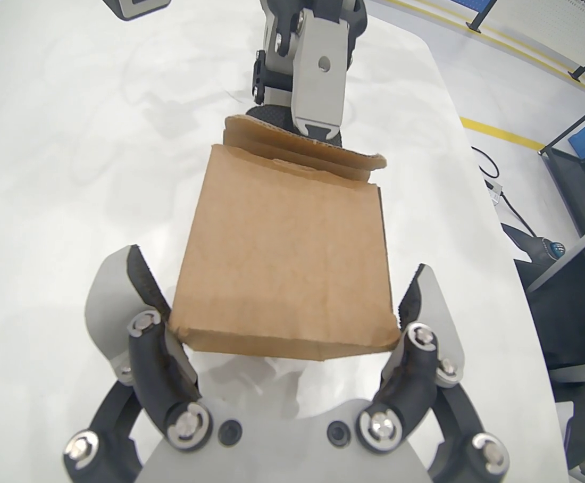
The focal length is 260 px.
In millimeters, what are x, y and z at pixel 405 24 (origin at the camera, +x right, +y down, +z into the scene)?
(932, -1787, 2081)

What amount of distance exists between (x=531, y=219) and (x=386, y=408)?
66.76 inches

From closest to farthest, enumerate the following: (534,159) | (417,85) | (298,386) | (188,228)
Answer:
(298,386) < (188,228) < (417,85) < (534,159)

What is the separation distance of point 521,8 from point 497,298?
3.634 metres

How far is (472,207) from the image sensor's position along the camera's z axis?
27.9 centimetres

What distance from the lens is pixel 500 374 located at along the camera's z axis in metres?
0.190

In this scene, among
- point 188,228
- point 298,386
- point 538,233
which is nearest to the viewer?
point 298,386

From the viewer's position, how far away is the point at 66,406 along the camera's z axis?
11.3 cm

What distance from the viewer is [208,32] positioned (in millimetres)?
296

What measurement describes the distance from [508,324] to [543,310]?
46.9 centimetres

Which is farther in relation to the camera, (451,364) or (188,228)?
(188,228)

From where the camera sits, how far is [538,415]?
0.181 meters

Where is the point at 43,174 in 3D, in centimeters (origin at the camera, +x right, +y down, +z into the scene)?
(-17.3, -4.7, 16.6)

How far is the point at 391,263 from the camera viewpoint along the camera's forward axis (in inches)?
8.32

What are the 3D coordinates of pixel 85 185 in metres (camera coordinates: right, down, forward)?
(-0.144, -0.040, 0.171)

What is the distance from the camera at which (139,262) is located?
9.5cm

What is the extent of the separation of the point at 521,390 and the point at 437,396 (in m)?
0.190

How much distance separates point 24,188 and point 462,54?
2.896 meters

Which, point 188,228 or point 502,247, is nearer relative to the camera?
point 188,228

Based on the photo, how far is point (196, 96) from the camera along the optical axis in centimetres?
24.1

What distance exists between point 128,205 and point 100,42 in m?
0.206

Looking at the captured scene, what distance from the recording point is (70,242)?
15.1 cm

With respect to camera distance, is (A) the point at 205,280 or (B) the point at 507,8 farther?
(B) the point at 507,8
